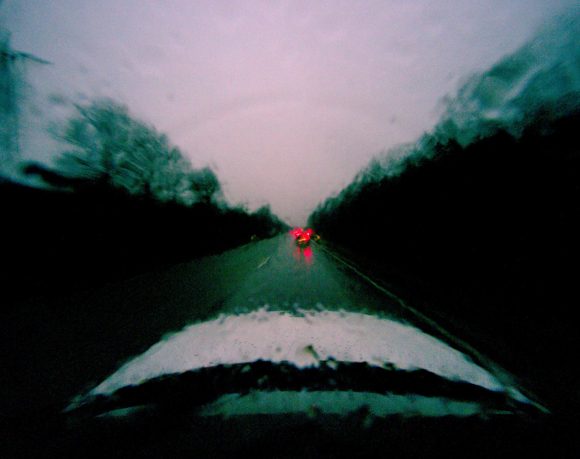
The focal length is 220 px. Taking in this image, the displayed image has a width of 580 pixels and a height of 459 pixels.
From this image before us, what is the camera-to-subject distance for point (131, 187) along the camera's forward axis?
563 inches

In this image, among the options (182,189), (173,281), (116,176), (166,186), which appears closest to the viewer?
(173,281)

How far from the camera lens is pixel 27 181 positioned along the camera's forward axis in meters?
9.90

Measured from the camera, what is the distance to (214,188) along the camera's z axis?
111 ft

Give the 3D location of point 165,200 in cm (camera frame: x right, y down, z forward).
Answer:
(-1127, -244, 1902)

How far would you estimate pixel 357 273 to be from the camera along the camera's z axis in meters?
7.86

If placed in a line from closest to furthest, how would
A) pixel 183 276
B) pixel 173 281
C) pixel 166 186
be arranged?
pixel 173 281 < pixel 183 276 < pixel 166 186

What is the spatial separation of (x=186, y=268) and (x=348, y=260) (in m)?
7.57

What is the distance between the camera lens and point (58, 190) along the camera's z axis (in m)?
10.6

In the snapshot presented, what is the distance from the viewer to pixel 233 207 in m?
40.9

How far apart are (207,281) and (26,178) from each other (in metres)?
8.96

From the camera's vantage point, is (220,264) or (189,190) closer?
(220,264)

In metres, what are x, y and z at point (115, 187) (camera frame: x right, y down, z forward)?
(-11.23, -2.52, 13.62)

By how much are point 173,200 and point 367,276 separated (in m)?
18.9

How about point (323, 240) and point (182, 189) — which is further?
point (323, 240)

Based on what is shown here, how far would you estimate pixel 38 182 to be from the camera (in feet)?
33.4

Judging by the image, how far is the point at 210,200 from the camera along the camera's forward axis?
33.9 metres

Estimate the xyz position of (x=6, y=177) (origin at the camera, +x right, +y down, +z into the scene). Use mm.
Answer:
(-10831, -1871, 8175)

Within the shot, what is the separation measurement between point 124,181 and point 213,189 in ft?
56.5

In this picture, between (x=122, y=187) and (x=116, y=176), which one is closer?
(x=122, y=187)

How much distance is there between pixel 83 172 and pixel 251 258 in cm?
1325

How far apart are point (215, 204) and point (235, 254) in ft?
64.6

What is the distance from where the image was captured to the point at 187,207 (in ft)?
76.7
